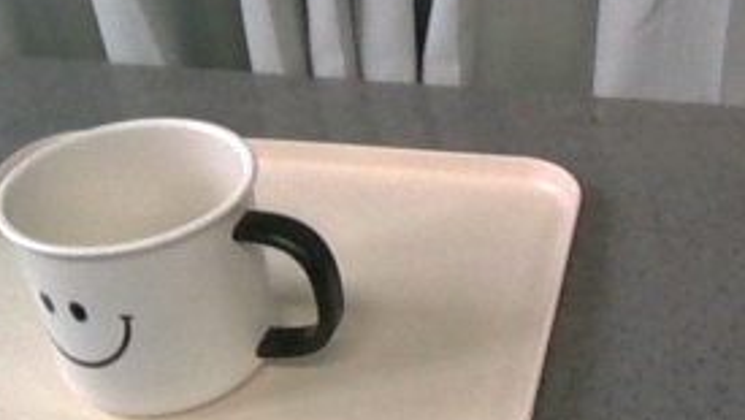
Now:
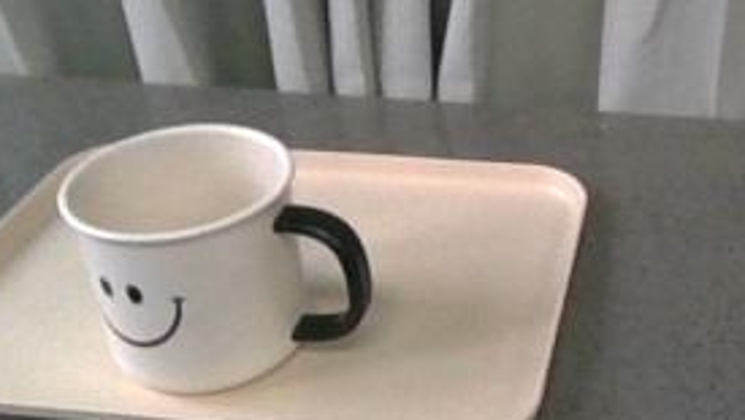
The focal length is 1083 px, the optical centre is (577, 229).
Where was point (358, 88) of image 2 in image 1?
[338, 69]
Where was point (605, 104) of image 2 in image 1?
[601, 88]
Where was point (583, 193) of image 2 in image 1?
[577, 188]
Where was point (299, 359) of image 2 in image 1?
[265, 376]
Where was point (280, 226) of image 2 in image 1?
[240, 234]
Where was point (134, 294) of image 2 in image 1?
[78, 311]
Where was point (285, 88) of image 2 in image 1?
[259, 68]
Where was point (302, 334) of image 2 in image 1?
[268, 350]
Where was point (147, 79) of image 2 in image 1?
[112, 58]
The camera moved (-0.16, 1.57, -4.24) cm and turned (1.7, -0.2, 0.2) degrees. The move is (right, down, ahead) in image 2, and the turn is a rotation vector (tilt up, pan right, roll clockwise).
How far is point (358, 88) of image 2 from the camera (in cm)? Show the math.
In image 1: (338, 69)
Lens distortion: small
With the camera's turn undone = (338, 69) rotated by (-1.7, 0.2, -0.2) degrees = (342, 103)
Shift in x = 342 - 358 = -16 px
Pixels from centre = 342 - 577 = -235 px
Depth = (focal length * move right - pixels from centre * move ahead) / shift = (1083 * (-0.16) - (-235) * (-4.24)) / (-16) = (-173.28 - 996.4) / (-16) = -1169.68 / (-16) = 73.1 cm
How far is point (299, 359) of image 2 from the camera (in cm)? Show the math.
In image 1: (265, 376)
Lens distortion: small
With the camera's turn undone = (265, 376) rotated by (-1.7, 0.2, -0.2) degrees = (268, 410)
Shift in y = 410 - 359 = 51 px
Pixels from centre = 410 - 229 = 181 px
Depth = (focal length * move down - pixels from centre * move ahead) / shift = (1083 * 1.57 - 181 * (-4.24)) / 51 = (1700.31 - (-767.44)) / 51 = 2467.75 / 51 = 48.4 cm
